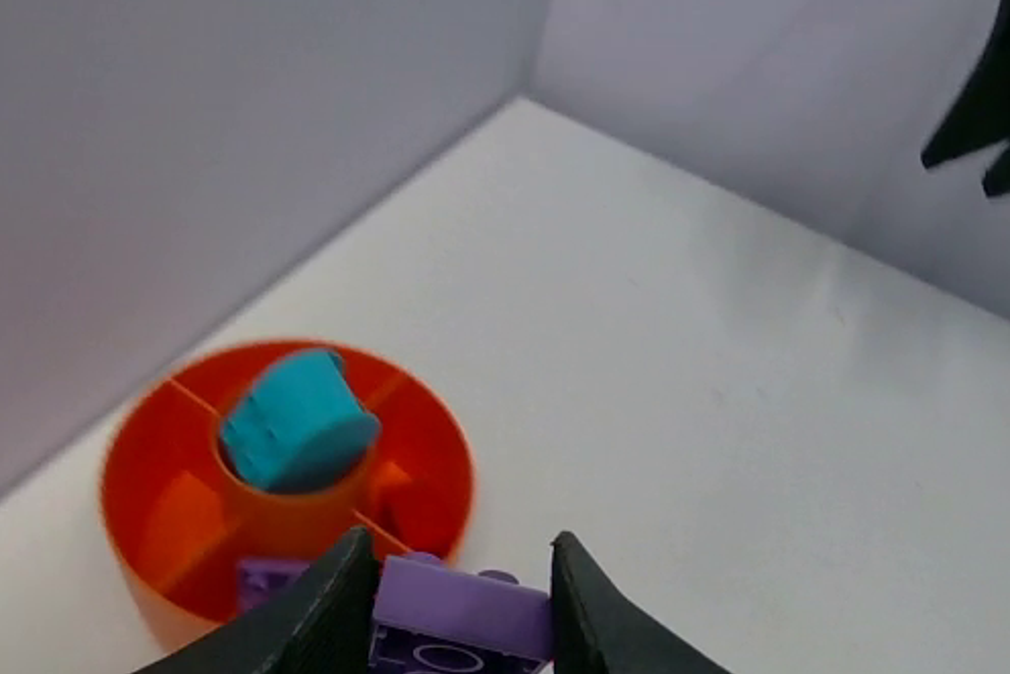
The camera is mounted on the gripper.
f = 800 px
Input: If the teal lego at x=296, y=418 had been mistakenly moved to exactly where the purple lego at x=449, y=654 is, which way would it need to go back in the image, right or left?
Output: left
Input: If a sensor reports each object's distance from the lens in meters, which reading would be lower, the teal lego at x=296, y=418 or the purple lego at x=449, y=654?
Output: the purple lego
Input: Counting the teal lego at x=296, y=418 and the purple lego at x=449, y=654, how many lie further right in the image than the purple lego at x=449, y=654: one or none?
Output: none
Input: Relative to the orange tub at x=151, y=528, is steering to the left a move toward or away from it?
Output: toward
